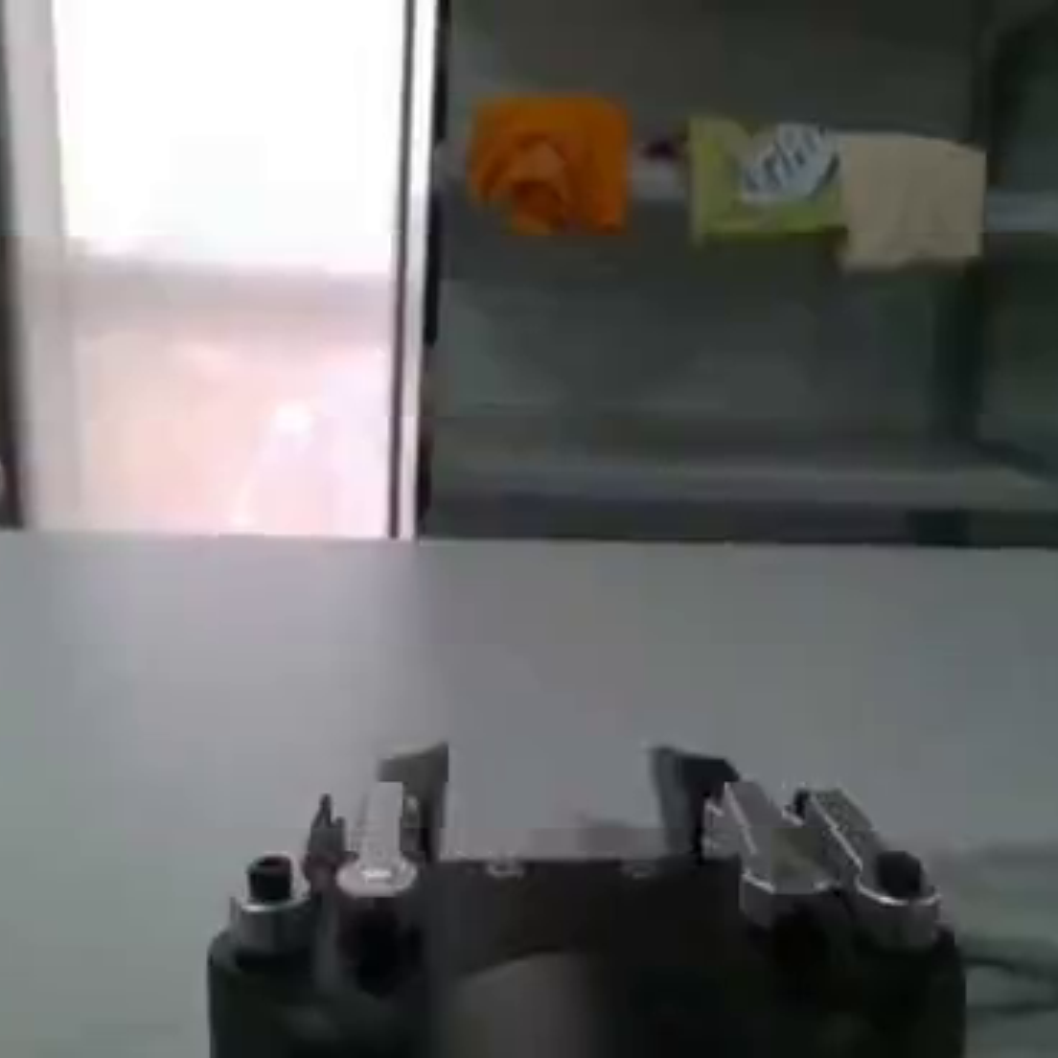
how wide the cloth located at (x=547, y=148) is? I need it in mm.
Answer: approx. 183 mm
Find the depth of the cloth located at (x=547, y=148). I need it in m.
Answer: approx. 1.063 m
